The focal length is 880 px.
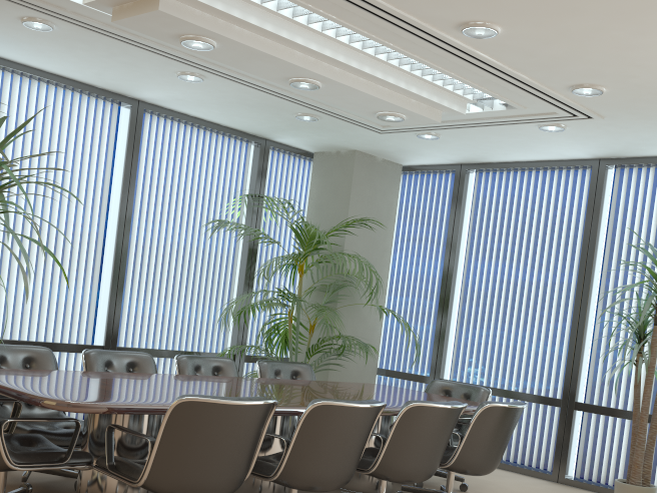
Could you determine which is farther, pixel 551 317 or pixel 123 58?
pixel 551 317

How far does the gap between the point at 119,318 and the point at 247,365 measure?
6.12 feet

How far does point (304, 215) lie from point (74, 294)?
300 cm

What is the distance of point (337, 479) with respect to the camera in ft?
16.1

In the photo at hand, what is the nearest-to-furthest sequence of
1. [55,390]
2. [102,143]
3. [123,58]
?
[55,390] → [123,58] → [102,143]

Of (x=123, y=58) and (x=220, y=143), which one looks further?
(x=220, y=143)

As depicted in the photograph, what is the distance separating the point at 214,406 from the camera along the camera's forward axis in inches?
163

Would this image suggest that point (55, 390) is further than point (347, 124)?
No

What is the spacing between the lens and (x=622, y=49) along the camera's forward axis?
5.37m

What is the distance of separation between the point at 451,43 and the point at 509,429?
103 inches

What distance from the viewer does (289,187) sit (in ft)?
32.1

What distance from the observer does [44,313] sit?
7568mm

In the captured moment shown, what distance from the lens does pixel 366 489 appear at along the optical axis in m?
6.58

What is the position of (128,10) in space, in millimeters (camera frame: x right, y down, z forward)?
(-1144, -1340, 5141)

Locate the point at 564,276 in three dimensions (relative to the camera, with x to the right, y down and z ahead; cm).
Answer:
(227, 29, 868)

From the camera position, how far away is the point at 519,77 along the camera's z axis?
240 inches

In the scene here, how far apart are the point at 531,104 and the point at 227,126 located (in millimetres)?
3261

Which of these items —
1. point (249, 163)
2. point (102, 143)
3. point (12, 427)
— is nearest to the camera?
point (12, 427)

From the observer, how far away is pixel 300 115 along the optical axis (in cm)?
795

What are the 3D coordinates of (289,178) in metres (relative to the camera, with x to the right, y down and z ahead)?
(-0.43, -0.73, 9.74)

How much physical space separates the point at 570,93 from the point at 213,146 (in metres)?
3.79

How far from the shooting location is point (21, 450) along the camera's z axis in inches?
178

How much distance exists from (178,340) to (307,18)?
4124 mm
